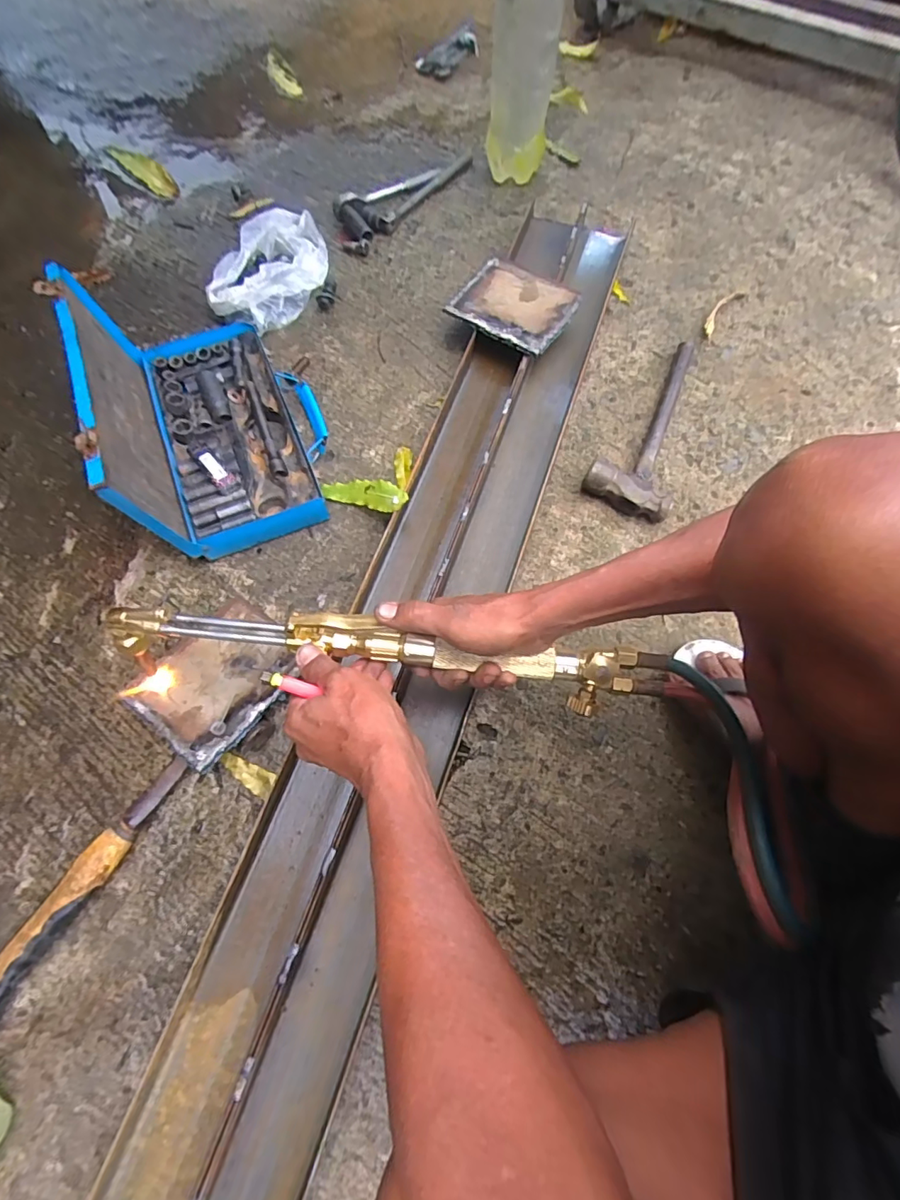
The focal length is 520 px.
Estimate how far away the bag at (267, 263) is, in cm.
73.5
